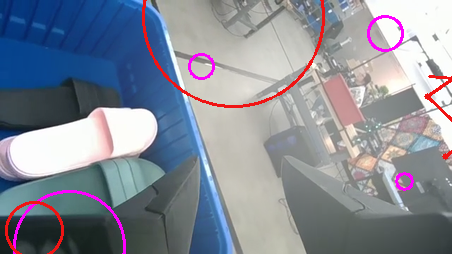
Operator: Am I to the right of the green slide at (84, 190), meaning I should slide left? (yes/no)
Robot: Yes.
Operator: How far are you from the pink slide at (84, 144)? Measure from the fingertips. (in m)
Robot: 0.359 metres.
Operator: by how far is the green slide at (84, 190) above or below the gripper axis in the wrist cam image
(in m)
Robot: Down by 0.162 metres.
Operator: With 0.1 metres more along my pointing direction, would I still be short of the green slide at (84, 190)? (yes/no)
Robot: Yes.
